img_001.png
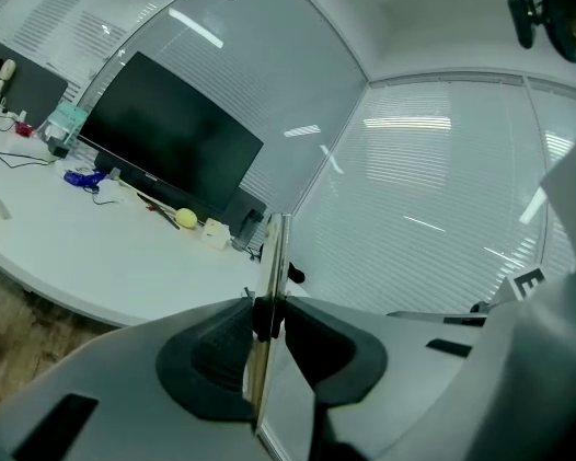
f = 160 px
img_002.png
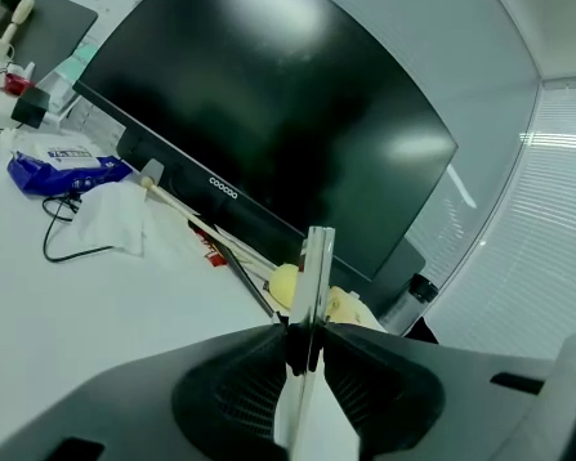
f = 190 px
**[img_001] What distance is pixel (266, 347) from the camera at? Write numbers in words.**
eleven centimetres

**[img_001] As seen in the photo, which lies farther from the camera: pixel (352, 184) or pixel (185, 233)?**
pixel (352, 184)

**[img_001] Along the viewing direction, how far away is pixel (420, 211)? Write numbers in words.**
sixty-two centimetres

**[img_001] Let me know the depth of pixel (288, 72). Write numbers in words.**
seventy centimetres

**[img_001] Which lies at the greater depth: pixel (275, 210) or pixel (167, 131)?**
pixel (275, 210)

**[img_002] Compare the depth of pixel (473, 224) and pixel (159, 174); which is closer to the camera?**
pixel (159, 174)

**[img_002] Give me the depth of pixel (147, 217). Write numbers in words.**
twenty-four centimetres

